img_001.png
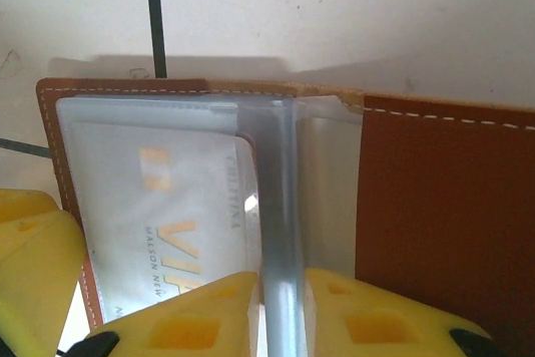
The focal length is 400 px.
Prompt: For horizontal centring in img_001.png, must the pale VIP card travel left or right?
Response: right

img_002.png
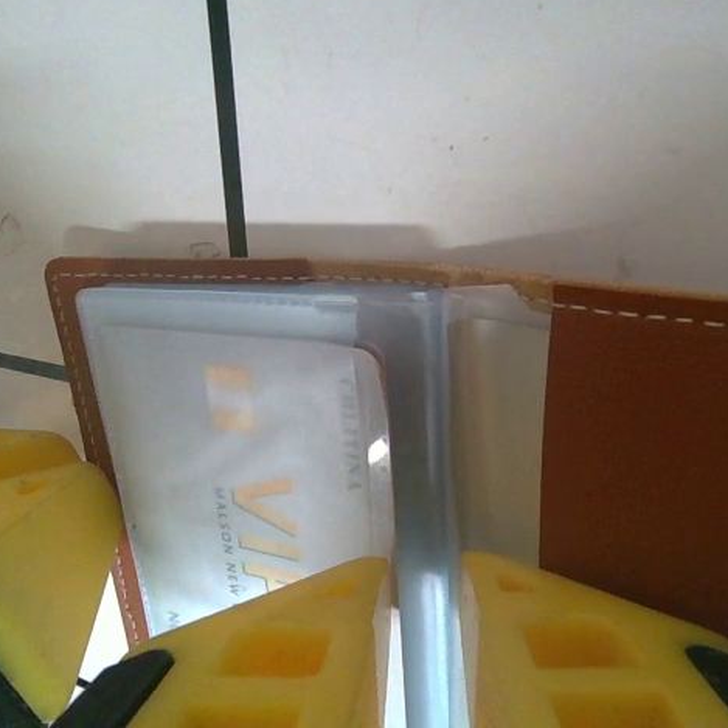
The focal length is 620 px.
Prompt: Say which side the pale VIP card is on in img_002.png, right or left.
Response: left

